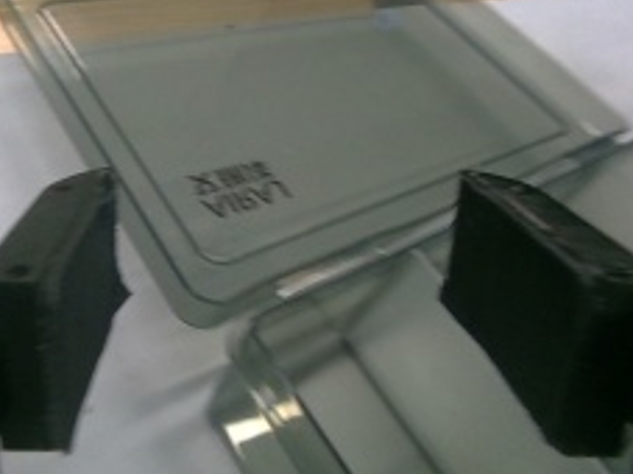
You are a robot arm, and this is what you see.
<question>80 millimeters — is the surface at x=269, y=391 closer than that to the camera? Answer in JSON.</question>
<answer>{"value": false}</answer>
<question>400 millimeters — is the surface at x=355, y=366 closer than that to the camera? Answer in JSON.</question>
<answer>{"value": true}</answer>
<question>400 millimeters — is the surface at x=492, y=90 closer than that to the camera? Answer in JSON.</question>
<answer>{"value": true}</answer>
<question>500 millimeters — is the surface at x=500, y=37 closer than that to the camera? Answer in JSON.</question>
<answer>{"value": true}</answer>
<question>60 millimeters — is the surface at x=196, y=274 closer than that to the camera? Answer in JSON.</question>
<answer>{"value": false}</answer>
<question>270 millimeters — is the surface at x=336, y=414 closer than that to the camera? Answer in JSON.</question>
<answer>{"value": true}</answer>
